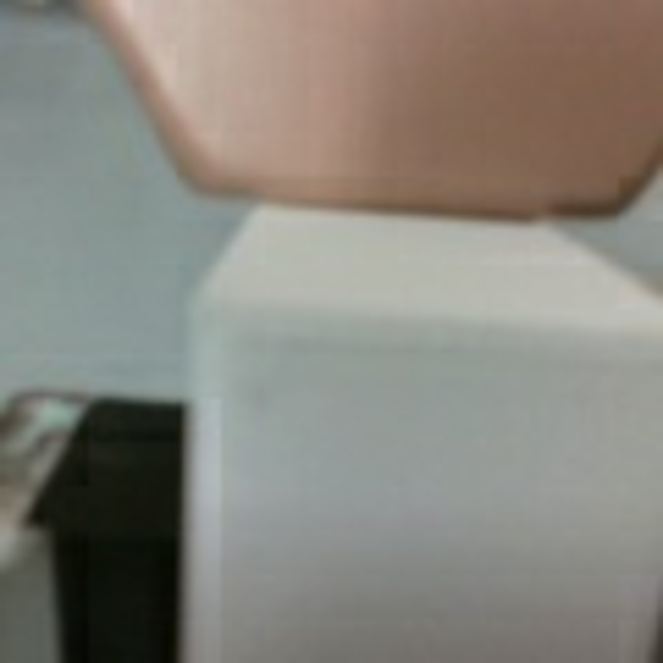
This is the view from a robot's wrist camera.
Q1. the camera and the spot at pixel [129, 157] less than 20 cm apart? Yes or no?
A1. no

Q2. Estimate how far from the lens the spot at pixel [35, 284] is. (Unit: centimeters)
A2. It's 29 cm away.

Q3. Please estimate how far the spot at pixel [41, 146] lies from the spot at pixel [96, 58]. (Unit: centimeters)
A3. Around 3 cm, point to point.

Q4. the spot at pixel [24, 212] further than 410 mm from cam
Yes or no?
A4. no

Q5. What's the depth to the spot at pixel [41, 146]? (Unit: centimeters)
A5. 28 cm or so.

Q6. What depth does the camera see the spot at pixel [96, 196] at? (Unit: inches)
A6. 11 in, roughly.

